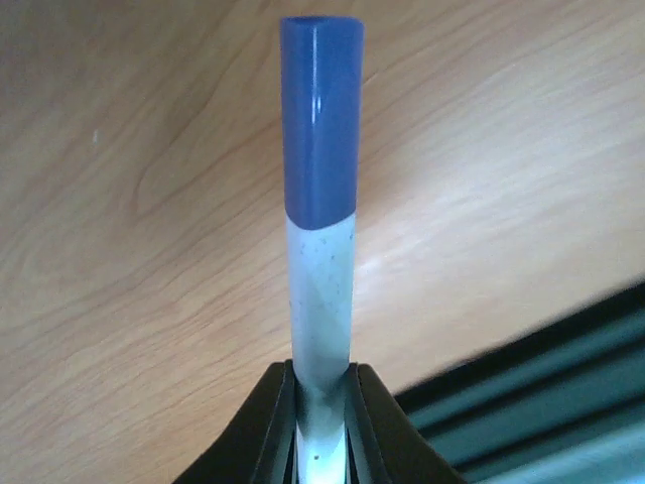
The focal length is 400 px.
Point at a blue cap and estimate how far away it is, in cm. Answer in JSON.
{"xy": [320, 47], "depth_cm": 5.4}
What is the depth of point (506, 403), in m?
0.168
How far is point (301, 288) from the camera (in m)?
0.073
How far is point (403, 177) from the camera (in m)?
0.134
